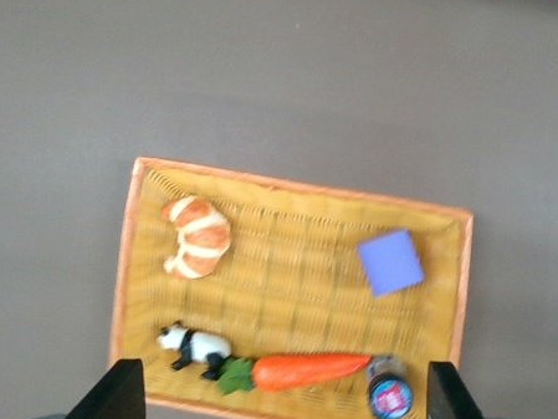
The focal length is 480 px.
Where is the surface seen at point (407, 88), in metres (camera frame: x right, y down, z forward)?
(0.161, -0.151, 0.593)

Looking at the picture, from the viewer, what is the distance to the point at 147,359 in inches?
24.06

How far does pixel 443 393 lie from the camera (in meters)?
0.128

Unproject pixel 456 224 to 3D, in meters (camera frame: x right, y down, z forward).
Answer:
(0.202, 0.017, 0.534)

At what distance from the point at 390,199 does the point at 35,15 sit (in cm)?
52.4

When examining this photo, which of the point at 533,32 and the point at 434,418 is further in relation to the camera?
the point at 533,32

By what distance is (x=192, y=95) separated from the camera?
62.9 centimetres

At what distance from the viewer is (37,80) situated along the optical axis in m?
0.656

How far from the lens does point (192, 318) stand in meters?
0.624

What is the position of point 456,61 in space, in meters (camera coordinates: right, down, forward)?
(0.223, -0.185, 0.585)

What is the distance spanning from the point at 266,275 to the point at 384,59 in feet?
1.020

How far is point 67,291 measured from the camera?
2.130ft

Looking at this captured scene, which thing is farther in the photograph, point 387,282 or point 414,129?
point 414,129

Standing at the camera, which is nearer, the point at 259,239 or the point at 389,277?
the point at 389,277

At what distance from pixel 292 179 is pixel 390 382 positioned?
26.6cm

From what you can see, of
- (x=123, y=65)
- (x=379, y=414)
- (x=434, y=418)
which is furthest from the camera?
(x=123, y=65)

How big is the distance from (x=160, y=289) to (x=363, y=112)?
34.0 centimetres

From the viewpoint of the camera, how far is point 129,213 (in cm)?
57.3

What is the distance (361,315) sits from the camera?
0.596m

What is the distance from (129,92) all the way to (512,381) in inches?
23.97

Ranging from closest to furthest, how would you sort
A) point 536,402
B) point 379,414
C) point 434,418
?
point 434,418, point 379,414, point 536,402

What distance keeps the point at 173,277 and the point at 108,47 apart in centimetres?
31.1

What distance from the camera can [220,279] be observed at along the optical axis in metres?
0.619
